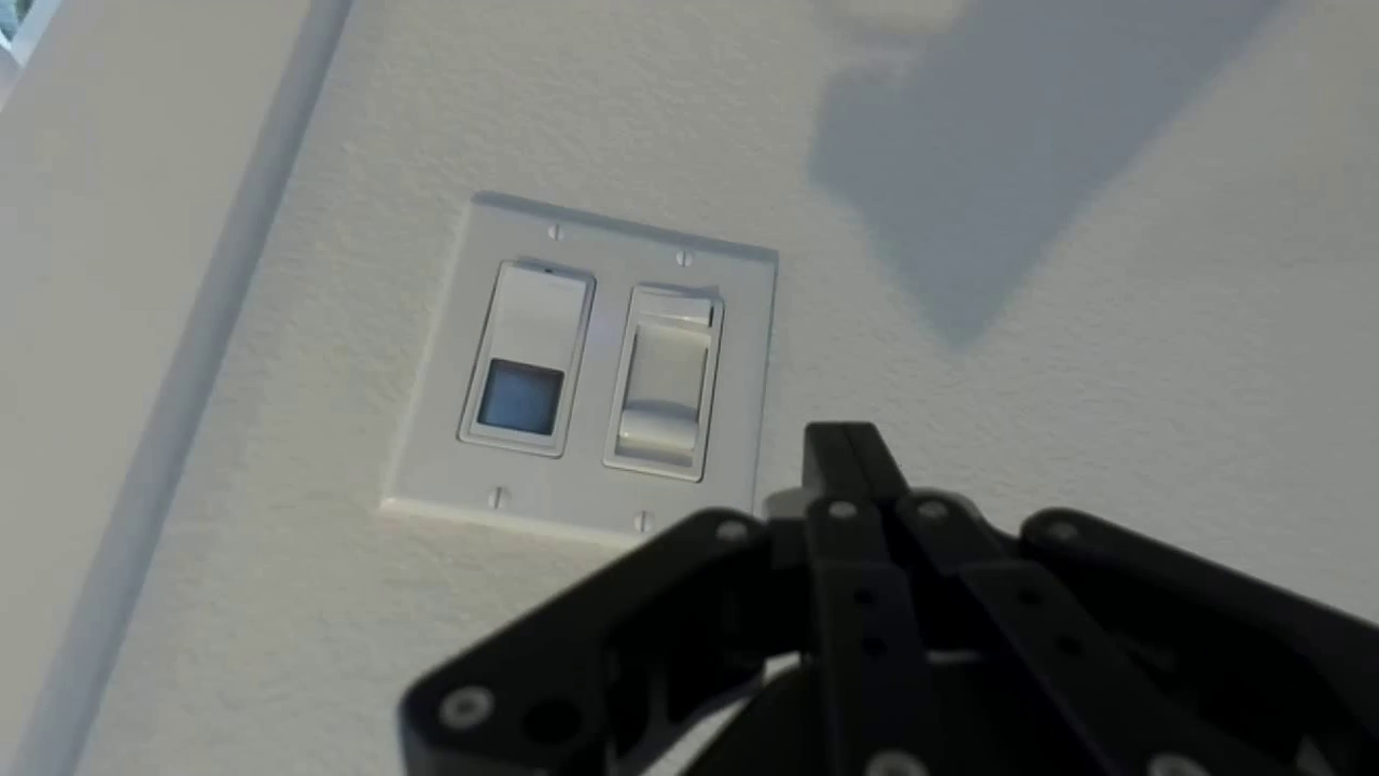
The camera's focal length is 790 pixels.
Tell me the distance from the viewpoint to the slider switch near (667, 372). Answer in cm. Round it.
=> Roughly 27 centimetres.
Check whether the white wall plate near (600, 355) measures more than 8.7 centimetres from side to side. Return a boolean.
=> True
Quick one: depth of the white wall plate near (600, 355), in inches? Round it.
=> 11 inches from the camera.
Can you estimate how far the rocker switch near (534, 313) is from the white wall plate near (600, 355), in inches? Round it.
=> The distance is about 1 inch.
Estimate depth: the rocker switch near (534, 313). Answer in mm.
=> Maybe 269 millimetres.
